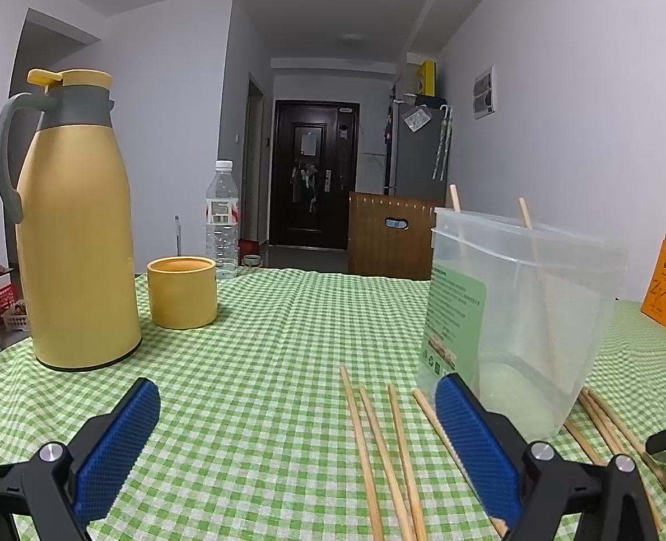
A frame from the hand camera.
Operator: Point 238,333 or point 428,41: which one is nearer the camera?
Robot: Point 238,333.
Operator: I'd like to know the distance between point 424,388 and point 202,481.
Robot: Approximately 8.6 in.
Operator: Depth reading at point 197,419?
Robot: Approximately 9.7 in.
